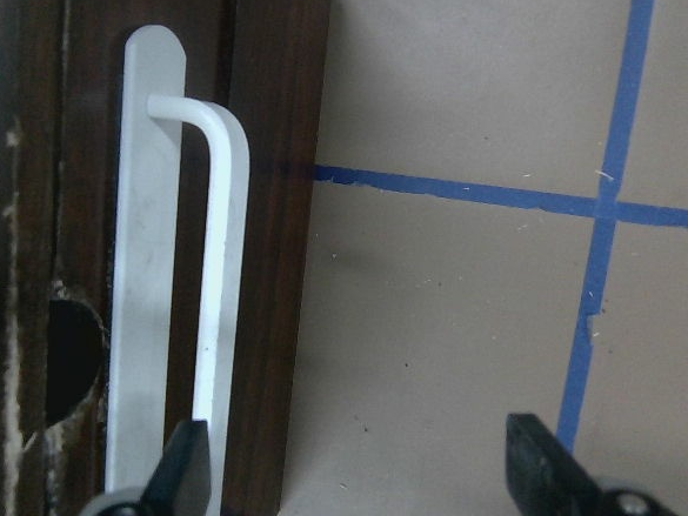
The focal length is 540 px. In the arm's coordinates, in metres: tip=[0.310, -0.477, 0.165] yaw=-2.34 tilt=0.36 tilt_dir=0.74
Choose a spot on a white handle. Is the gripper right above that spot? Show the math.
White handle: at (155, 109)
Spot straight below the gripper: (434, 316)
Error right in the picture ≈ -0.061 m
Error up in the picture ≈ 0.097 m
Picture right, in the arm's axes = (cos(yaw), sin(yaw)) = (cos(-2.34), sin(-2.34)) = (-0.696, -0.718)
Picture up, in the arm's axes = (-sin(yaw), cos(yaw)) = (0.718, -0.696)
Move = error right × picture right + error up × picture up = -0.061 × (-0.696, -0.718) + 0.097 × (0.718, -0.696) = (0.112, -0.024) m
Target = tip + move = (0.310, -0.477) + (0.112, -0.024) = (0.422, -0.501) m
Length of the move = √(0.112² + (-0.024)²) = 0.115 m
Lined up (within 0.02 m)? 0.115 ≥ 0.02, so no
